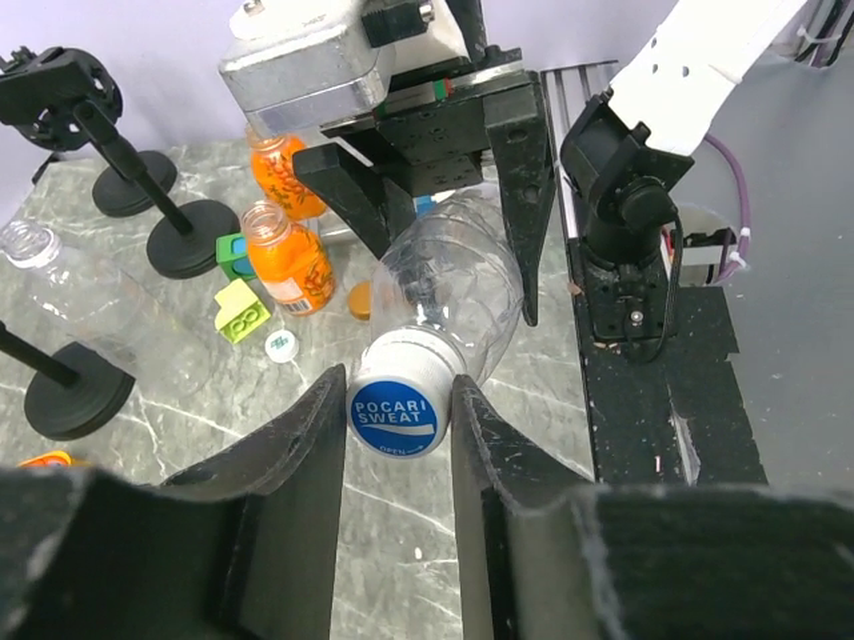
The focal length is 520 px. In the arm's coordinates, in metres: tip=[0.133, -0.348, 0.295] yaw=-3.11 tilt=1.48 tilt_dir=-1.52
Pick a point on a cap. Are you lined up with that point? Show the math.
Cap: pixel (398, 394)
Going straight down, the gripper lands at: (404, 385)
Gap right in the picture ≈ 0.001 m
Gap up in the picture ≈ -0.008 m
Picture right, in the arm's axes = (cos(yaw), sin(yaw)) = (cos(-3.11), sin(-3.11)) = (-1.000, -0.032)
Picture up, in the arm's axes = (-sin(yaw), cos(yaw)) = (0.032, -1.000)
Move = gap right · picture right + gap up · picture up = 0.001 · (-1.000, -0.032) + (-0.008) · (0.032, -1.000) = (-0.001, 0.008) m
Target = tip + move = (0.133, -0.348) + (-0.001, 0.008) = (0.132, -0.340) m
Distance to move = √((-0.001)² + 0.008²) = 0.008 m
Lined up (within 0.02 m)? 0.008 < 0.02, so yes
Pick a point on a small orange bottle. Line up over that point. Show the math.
Small orange bottle: pixel (286, 252)
Going straight down, the gripper lands at: (404, 385)
Gap right in the picture ≈ -0.157 m
Gap up in the picture ≈ 0.237 m
Picture right, in the arm's axes = (cos(yaw), sin(yaw)) = (cos(-3.11), sin(-3.11)) = (-1.000, -0.032)
Picture up, in the arm's axes = (-sin(yaw), cos(yaw)) = (0.032, -1.000)
Move = gap right · picture right + gap up · picture up = -0.157 · (-1.000, -0.032) + 0.237 · (0.032, -1.000) = (0.165, -0.232) m
Target = tip + move = (0.133, -0.348) + (0.165, -0.232) = (0.298, -0.580) m
Distance to move = √(0.165² + (-0.232)²) = 0.285 m
Lined up before the move (within 0.02 m)? 0.285 ≥ 0.02, so no
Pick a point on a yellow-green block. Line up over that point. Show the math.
Yellow-green block: pixel (242, 314)
Going straight down, the gripper lands at: (404, 385)
Gap right in the picture ≈ -0.224 m
Gap up in the picture ≈ 0.220 m
Picture right, in the arm's axes = (cos(yaw), sin(yaw)) = (cos(-3.11), sin(-3.11)) = (-1.000, -0.032)
Picture up, in the arm's axes = (-sin(yaw), cos(yaw)) = (0.032, -1.000)
Move = gap right · picture right + gap up · picture up = -0.224 · (-1.000, -0.032) + 0.220 · (0.032, -1.000) = (0.231, -0.213) m
Target = tip + move = (0.133, -0.348) + (0.231, -0.213) = (0.364, -0.561) m
Distance to move = √(0.231² + (-0.213)²) = 0.314 m
Lined up before the move (within 0.02 m)? 0.314 ≥ 0.02, so no
